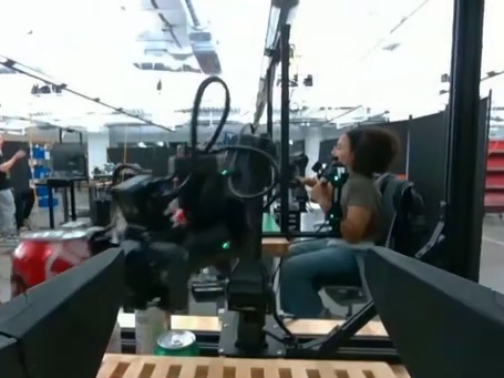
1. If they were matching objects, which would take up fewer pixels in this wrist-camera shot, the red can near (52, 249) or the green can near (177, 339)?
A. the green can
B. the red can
A.
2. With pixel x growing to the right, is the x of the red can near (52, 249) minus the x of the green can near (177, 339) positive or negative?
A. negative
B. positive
A.
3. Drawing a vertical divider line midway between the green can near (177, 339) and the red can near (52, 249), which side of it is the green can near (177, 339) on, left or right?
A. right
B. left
A.
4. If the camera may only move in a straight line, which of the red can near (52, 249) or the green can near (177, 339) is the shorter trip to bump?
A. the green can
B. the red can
B.
